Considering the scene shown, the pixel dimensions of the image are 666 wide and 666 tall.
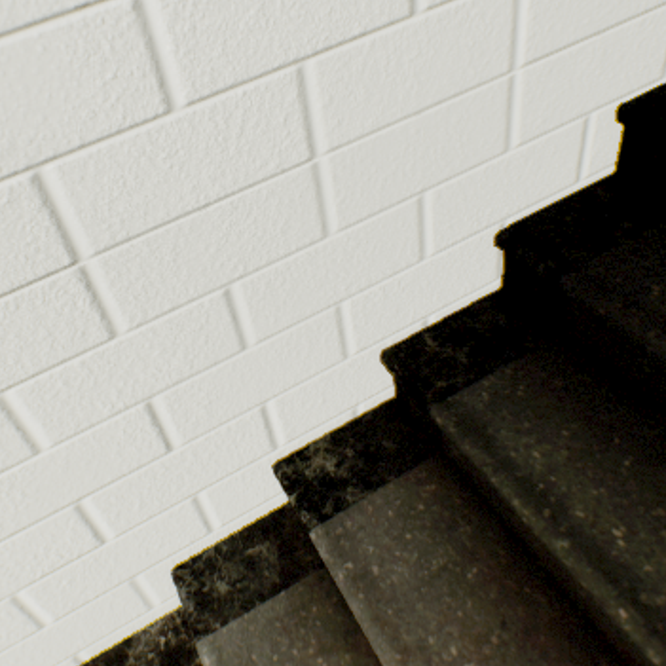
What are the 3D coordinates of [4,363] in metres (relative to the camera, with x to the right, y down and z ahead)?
(-0.50, 0.05, 0.88)

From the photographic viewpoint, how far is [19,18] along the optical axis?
1.96ft

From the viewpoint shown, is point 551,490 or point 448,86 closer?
point 448,86

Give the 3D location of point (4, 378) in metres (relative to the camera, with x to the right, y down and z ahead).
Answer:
(-0.51, 0.07, 0.90)

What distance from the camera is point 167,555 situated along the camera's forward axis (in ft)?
4.69

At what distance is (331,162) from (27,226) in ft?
1.58

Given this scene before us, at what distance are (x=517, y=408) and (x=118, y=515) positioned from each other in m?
0.80

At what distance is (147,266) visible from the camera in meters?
0.91

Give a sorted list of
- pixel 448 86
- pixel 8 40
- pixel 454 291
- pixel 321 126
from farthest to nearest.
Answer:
1. pixel 454 291
2. pixel 448 86
3. pixel 321 126
4. pixel 8 40

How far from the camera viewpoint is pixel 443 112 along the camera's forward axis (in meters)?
1.04

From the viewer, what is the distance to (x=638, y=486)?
1.14m

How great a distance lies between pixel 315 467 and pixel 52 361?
0.66m

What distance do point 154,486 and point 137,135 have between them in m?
0.76

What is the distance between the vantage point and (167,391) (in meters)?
1.11

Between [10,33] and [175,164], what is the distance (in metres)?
0.28

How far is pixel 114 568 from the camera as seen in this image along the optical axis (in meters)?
1.35

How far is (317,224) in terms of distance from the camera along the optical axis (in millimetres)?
1044

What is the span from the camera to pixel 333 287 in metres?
1.16

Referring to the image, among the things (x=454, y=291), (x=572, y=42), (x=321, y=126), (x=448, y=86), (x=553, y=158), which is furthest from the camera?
(x=454, y=291)

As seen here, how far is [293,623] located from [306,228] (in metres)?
0.84

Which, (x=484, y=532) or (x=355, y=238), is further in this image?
(x=484, y=532)

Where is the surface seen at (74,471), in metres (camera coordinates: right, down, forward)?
(-0.47, 0.25, 1.11)

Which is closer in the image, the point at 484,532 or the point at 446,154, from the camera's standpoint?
the point at 446,154
